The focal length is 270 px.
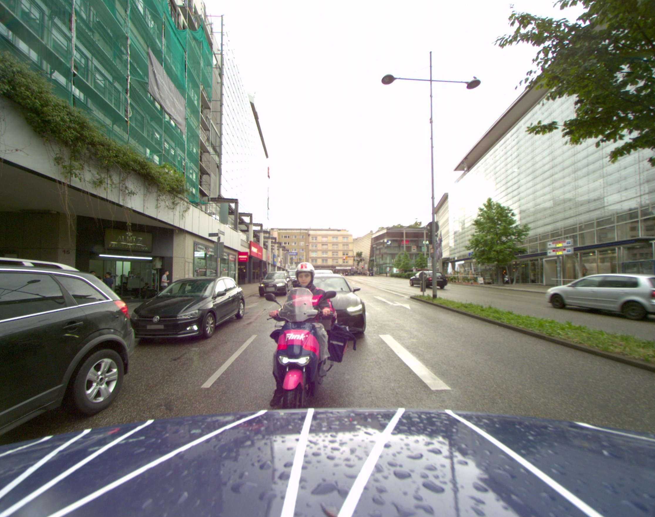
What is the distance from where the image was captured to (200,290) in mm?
8429

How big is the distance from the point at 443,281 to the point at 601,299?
1204 centimetres

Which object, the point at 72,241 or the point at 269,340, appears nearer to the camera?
the point at 269,340

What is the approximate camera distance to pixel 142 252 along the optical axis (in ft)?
42.2

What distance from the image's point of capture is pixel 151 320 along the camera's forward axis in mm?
5262

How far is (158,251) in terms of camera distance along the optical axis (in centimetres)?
1346

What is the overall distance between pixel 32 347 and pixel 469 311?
34.9ft

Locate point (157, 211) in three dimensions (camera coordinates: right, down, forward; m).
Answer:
(-7.72, -2.12, 11.78)

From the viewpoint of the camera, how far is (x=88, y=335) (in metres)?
2.73

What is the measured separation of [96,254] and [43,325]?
12.1 meters

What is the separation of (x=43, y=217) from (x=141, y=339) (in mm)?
10346

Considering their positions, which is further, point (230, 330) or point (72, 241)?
point (72, 241)

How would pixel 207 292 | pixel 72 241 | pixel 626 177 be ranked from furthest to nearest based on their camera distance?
1. pixel 626 177
2. pixel 72 241
3. pixel 207 292

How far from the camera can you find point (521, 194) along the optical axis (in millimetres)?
37902

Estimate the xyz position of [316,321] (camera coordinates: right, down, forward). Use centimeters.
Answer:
(-16, 79, 327)

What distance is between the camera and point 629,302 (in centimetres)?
886

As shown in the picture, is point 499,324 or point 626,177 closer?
point 499,324

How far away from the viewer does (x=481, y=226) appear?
29.7m

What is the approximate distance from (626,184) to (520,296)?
15713 mm

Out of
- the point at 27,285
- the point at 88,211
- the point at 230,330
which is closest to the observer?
the point at 27,285

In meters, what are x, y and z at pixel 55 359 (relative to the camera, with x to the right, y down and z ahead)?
(-2.64, 0.97, 2.36)

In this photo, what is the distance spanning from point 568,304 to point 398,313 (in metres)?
6.60

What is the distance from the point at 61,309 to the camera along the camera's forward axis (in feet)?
8.75
